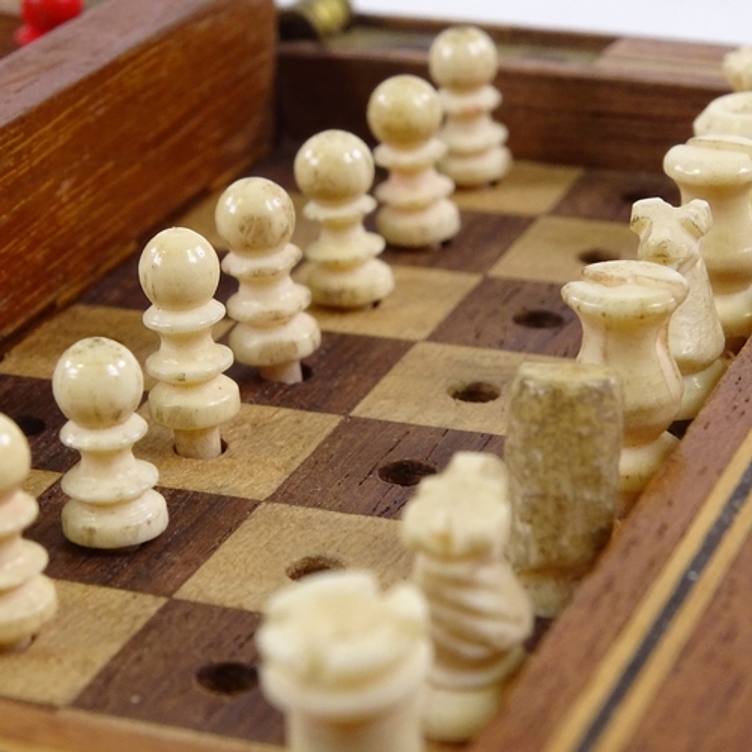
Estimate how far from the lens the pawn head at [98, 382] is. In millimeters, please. 238
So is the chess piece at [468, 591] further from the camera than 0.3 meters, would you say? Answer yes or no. No
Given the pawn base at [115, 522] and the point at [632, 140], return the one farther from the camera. point at [632, 140]
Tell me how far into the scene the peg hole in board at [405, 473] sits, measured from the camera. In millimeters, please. 261
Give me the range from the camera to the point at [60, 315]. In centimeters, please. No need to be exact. 30
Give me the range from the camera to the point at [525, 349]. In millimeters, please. 288
